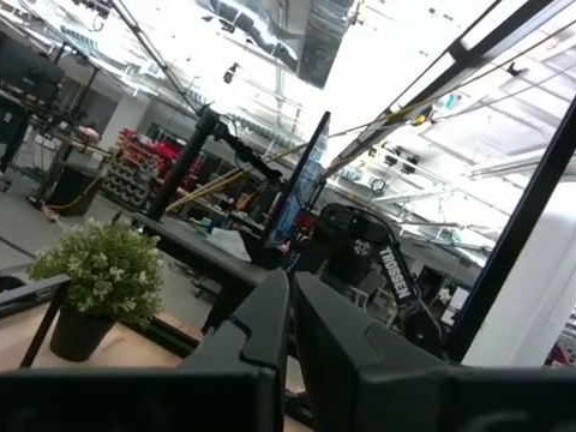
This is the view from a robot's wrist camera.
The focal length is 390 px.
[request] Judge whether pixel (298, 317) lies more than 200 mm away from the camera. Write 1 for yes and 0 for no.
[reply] 0
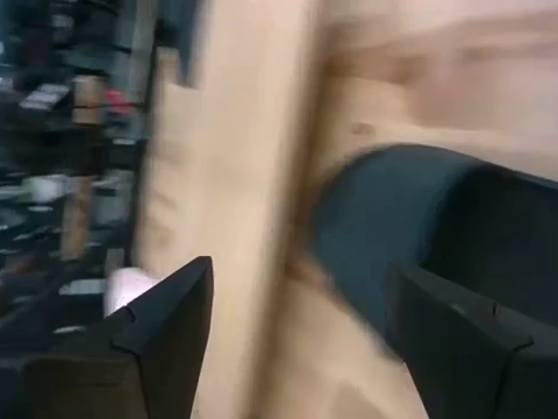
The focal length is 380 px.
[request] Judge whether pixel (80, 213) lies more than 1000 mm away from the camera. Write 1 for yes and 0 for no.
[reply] 1
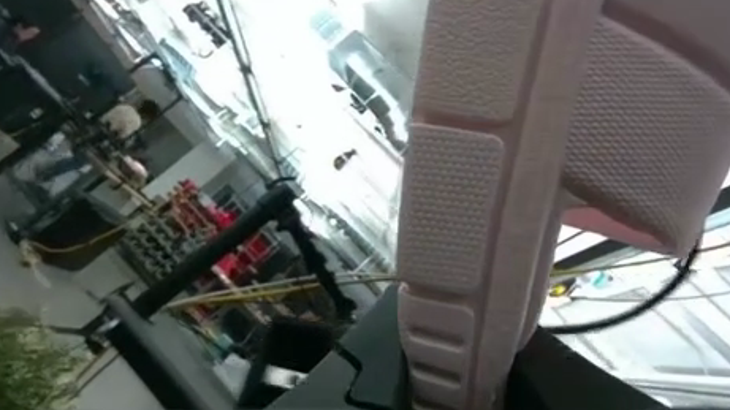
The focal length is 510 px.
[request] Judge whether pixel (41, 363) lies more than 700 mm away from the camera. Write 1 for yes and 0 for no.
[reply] 0
